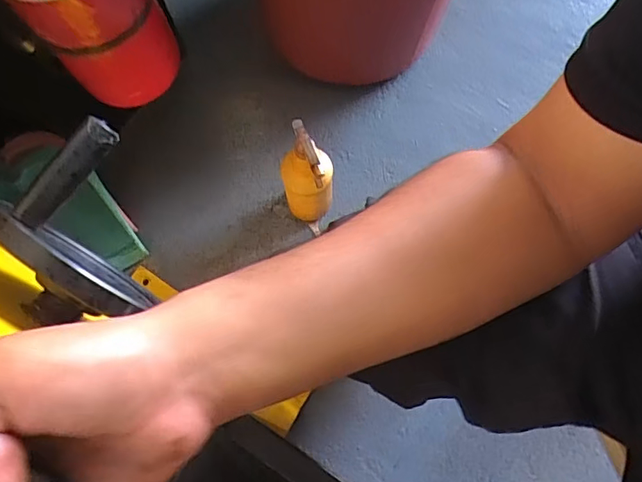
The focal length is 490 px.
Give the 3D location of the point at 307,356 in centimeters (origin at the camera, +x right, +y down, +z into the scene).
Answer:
(-0.6, 5.5, 23.5)

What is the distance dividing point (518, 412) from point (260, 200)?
68.9 centimetres

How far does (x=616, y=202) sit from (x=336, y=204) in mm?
732

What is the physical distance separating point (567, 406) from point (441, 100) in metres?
0.780

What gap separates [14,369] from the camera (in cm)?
17.5

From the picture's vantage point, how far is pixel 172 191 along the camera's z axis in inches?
36.19

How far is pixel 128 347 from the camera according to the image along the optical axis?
19.9 centimetres

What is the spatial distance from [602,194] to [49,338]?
270 mm

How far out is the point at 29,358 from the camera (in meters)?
0.178

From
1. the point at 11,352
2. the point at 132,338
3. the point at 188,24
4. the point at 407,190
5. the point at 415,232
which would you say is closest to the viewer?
the point at 11,352

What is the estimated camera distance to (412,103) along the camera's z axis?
1010 millimetres

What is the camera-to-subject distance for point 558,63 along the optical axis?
1076 mm

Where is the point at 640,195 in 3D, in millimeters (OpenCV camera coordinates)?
(166, -24, 256)

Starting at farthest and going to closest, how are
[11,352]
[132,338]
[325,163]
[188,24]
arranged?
1. [188,24]
2. [325,163]
3. [132,338]
4. [11,352]

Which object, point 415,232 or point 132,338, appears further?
point 415,232

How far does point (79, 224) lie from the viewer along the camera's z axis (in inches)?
34.38

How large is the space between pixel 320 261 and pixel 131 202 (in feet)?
2.432

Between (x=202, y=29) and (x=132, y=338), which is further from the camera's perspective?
(x=202, y=29)

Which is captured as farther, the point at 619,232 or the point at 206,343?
the point at 619,232

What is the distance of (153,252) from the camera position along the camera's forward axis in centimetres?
94.2

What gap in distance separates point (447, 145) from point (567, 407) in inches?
30.29

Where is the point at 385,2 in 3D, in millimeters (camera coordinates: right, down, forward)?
(98, -364, 752)

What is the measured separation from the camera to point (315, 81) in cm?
105.2
